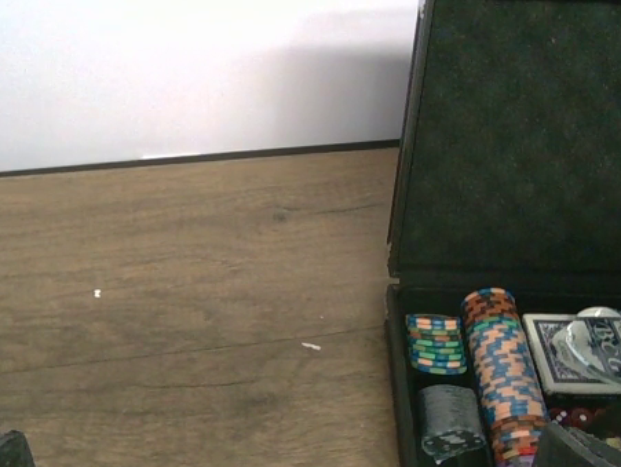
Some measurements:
Which is more close to camera, point <260, 73> or point <87, 411>? Answer: point <87, 411>
From the camera's point of view, is point <369, 429> more than 800 mm away? Return a boolean. Answer: False
How far is point <517, 194> from where the picture was taken, in millimeters? Answer: 400
camera to point <567, 193> distance pls
I need it in millimeters. Answer: 401
Estimate depth: point <406, 270>. I need it in millimeters. Answer: 416
How far is point <369, 429> to point <567, 193>, in millimeters? Answer: 221
From where this photo was taken, how far away is point <313, 354>, in millimeters? Answer: 408
